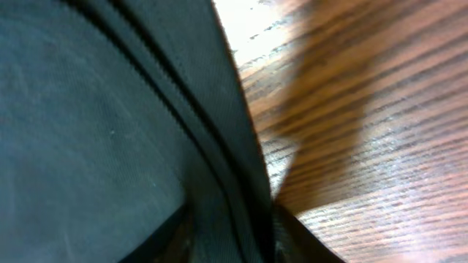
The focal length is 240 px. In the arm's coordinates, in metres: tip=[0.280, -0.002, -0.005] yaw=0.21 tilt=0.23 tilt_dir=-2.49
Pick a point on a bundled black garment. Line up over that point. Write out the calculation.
Bundled black garment: pixel (132, 168)
Spot straight below the gripper: (231, 217)
Gap right in the picture ≈ -0.040 m
Gap up in the picture ≈ 0.017 m
Picture right, in the arm's axes = (cos(yaw), sin(yaw)) = (cos(0.21), sin(0.21)) = (0.978, 0.208)
Picture up, in the arm's axes = (-sin(yaw), cos(yaw)) = (-0.208, 0.978)
Move = gap right · picture right + gap up · picture up = -0.040 · (0.978, 0.208) + 0.017 · (-0.208, 0.978) = (-0.043, 0.008) m
New position = tip + move = (0.280, -0.002) + (-0.043, 0.008) = (0.237, 0.006) m
Length of the move = √((-0.043)² + 0.008²) = 0.044 m
Already lined up (within 0.02 m)? 0.044 ≥ 0.02, so no
